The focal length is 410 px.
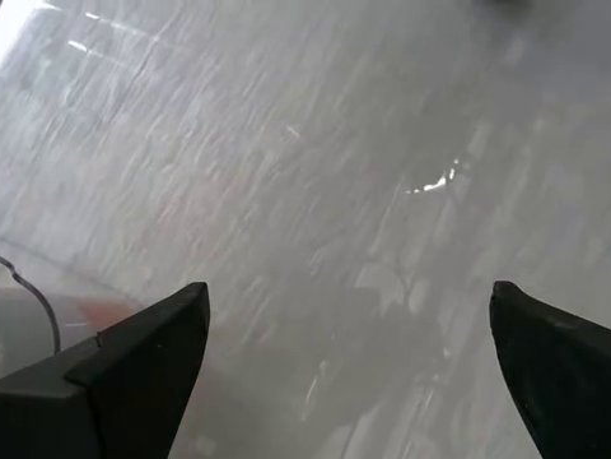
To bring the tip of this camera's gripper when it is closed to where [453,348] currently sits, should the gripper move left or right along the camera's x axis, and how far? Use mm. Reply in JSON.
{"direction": "right", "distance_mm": 79}

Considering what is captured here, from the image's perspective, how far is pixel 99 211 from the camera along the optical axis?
0.955 feet

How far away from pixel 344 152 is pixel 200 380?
17.6 cm

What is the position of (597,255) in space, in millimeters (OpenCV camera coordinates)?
(182, 16, 250)

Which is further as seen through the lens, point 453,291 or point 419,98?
point 419,98

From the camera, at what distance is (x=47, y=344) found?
0.618ft

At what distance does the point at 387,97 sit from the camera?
0.929 feet

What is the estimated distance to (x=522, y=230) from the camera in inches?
10.14

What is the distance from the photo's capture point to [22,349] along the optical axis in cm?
17.7

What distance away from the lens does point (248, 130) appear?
11.42 inches

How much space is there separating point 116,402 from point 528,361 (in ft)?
0.263

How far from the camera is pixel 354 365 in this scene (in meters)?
0.255

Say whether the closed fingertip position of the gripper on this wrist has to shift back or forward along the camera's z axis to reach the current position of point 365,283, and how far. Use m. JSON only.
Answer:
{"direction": "forward", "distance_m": 0.153}

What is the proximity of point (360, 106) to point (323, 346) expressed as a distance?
0.162 metres

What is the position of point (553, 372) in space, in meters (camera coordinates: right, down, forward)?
(0.048, 0.028, 0.079)

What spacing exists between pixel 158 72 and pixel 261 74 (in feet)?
0.256

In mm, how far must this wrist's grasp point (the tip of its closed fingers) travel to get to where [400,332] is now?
160

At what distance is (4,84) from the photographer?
319 mm

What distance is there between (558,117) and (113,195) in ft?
1.007

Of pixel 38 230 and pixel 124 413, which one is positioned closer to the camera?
pixel 124 413

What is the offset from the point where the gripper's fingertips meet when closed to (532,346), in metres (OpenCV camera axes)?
(0.035, 0.004, -0.025)

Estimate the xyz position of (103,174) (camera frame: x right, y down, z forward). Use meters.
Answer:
(-0.144, -0.039, 0.296)

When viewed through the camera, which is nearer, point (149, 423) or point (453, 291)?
point (149, 423)

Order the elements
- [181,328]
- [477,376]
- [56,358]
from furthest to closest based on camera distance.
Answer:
[477,376], [181,328], [56,358]

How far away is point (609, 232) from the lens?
9.91 inches

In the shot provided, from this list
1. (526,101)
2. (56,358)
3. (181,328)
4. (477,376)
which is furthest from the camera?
(526,101)

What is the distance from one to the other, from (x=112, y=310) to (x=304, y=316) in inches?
4.80
